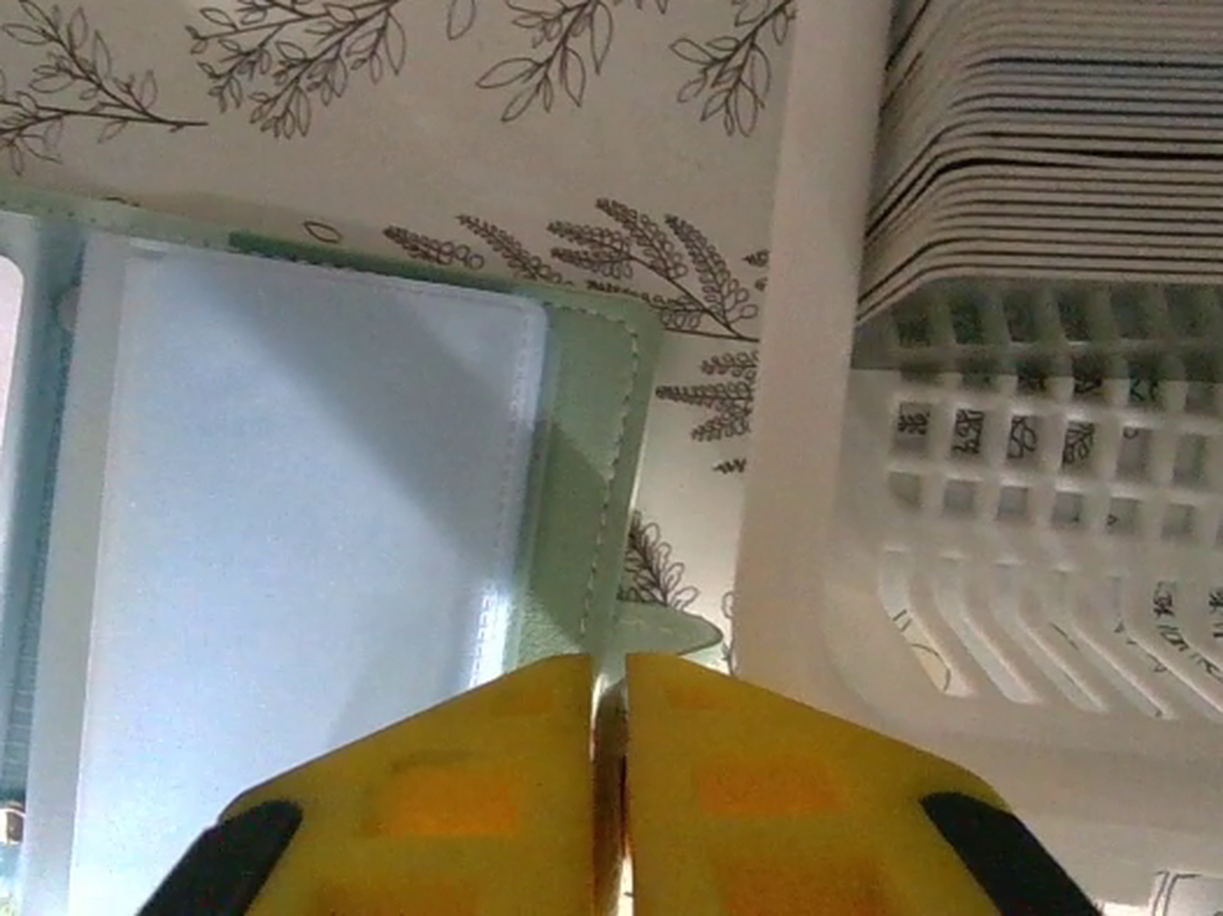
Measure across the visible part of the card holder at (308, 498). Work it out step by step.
Physical size: about 8.3 cm
Edges: (190, 832), (253, 236)
Size in pixels = sqrt((253 - 190)^2 + (832 - 236)^2) = 599 px
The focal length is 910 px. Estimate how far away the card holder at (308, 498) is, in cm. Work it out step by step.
Depth = focal length * physical size / size in pixels = 910 * 8.3 / 599 = 12.6 cm
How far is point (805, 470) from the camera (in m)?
0.08
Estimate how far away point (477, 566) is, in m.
0.12
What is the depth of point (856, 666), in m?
0.09
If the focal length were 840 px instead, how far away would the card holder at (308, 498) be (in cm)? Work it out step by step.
Depth = focal length * physical size / size in pixels = 840 * 8.3 / 599 = 11.6 cm
